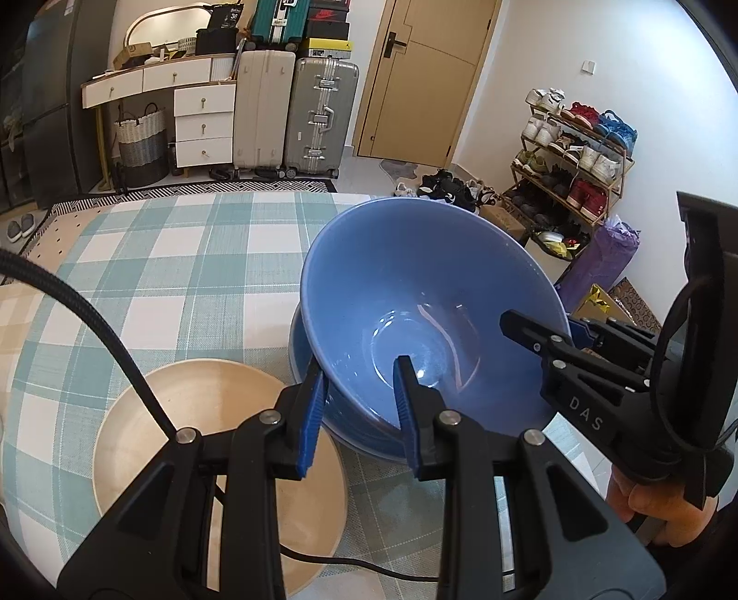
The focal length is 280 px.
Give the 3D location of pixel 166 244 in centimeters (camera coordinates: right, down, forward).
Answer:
(-43.8, -11.1, 52.3)

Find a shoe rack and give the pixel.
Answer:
[577, 153]

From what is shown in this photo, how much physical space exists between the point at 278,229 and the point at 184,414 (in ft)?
1.537

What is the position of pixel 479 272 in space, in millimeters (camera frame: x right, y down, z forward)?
(108, -20, 240)

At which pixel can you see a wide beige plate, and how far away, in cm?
(194, 416), 29.4 cm

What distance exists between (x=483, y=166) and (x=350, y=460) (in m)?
3.572

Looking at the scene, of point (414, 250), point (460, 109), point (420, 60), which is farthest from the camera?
point (460, 109)

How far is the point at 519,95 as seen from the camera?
2171 millimetres

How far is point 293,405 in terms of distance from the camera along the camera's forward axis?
0.097 m

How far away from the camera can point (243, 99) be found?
65.91 inches

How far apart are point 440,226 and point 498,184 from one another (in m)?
3.202

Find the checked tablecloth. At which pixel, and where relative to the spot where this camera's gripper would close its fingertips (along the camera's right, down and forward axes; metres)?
[185, 277], offset (-0.343, -0.067, 0.346)

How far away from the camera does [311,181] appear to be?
2.260 meters

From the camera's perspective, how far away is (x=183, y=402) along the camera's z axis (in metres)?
0.300

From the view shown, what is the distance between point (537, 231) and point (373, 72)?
7.666 ft

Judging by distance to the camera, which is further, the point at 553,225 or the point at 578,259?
the point at 553,225

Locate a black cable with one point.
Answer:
(92, 323)

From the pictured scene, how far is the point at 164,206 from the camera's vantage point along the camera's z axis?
0.620 meters

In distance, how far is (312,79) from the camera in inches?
67.26

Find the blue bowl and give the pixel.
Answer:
[415,314]

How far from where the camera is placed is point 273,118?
1889mm

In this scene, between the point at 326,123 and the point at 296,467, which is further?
the point at 326,123
